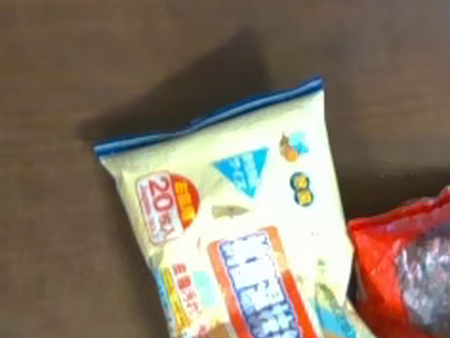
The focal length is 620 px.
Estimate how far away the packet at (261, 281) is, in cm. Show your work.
Actual size: about 11.2 cm
Edges: (166, 316), (351, 250)
Apparent size = sqrt((351 - 166)^2 + (316 - 250)^2) = 196 px
Distance from the camera = focal length * actual size / apparent size = 620 * 11.2 / 196 = 35.4 cm
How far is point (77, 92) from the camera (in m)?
0.376
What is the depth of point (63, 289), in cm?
36.4
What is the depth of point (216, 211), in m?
0.349
